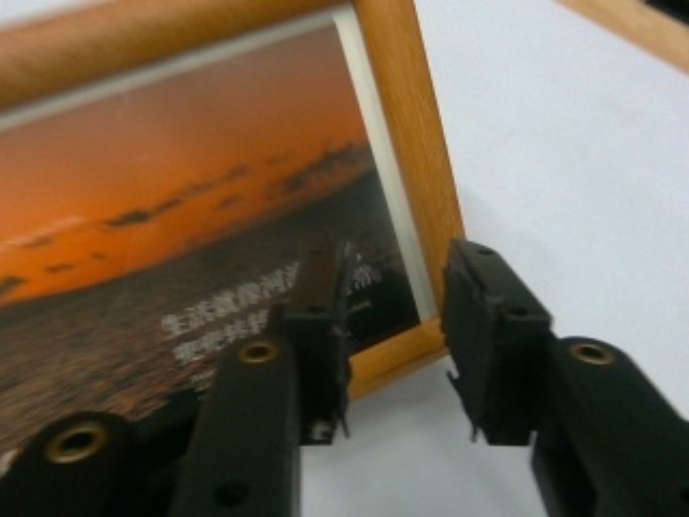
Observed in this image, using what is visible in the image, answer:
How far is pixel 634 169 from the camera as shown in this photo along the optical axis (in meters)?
0.241

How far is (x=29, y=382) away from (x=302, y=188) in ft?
0.247

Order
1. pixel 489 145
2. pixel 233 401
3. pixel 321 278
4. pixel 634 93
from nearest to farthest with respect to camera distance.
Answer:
pixel 233 401 < pixel 321 278 < pixel 489 145 < pixel 634 93

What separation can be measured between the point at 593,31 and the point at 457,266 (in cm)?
28.6

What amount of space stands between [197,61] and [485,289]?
0.077 meters

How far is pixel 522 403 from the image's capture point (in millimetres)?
77

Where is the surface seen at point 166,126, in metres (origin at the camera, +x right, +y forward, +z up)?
(-0.038, 0.101, 0.029)

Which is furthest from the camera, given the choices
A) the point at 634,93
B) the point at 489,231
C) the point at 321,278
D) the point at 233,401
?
the point at 634,93

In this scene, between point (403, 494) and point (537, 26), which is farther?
point (537, 26)

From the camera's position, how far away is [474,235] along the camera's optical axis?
0.694ft

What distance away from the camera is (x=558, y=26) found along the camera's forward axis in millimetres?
295

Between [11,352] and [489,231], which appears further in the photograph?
[489,231]

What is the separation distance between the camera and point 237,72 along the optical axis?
0.106m

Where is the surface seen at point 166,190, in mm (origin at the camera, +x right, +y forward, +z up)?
(-39, 103, 15)

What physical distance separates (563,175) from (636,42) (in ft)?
0.559

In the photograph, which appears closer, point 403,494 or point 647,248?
point 403,494

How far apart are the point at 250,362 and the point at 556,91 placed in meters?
0.262

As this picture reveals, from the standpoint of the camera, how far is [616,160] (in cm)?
24.2

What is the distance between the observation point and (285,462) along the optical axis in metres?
0.051

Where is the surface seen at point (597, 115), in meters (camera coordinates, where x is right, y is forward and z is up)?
(0.141, 0.257, 0.080)

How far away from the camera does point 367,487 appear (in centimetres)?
15.9

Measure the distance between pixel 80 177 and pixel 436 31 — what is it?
0.245m

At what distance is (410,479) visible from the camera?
0.162 meters
